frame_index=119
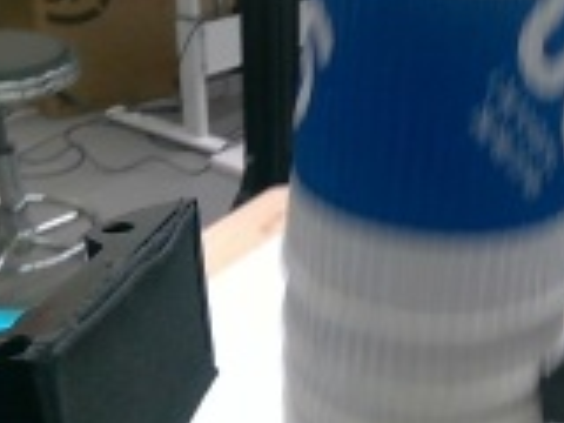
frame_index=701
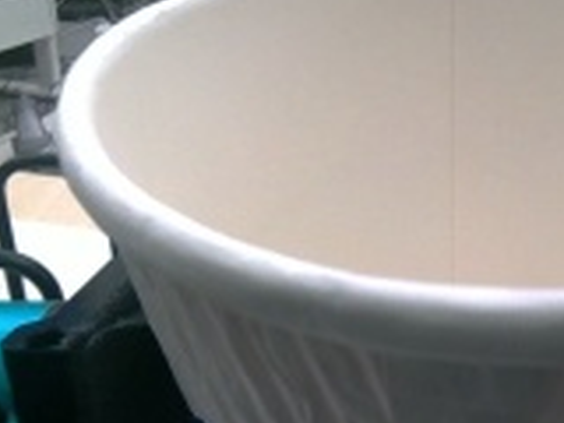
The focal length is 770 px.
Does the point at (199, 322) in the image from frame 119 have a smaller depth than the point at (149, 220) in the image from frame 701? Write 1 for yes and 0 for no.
0

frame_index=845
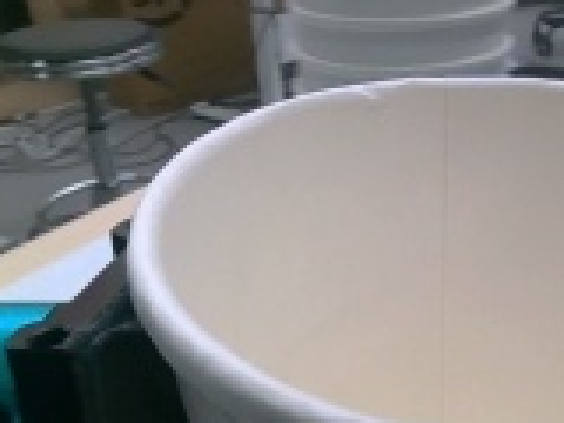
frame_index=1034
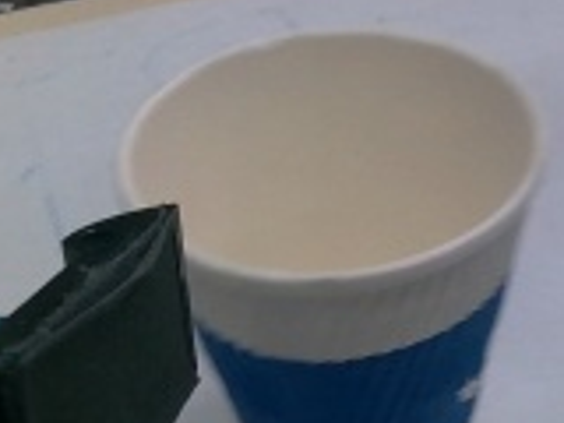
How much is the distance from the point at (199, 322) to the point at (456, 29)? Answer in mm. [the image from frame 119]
Approx. 82 mm

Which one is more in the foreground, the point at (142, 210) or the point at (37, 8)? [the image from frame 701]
The point at (142, 210)

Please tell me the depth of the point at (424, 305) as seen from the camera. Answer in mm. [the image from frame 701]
Approx. 41 mm

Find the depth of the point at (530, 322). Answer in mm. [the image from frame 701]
Approx. 39 mm

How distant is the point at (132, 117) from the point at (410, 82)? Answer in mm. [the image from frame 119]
Approx. 2489 mm

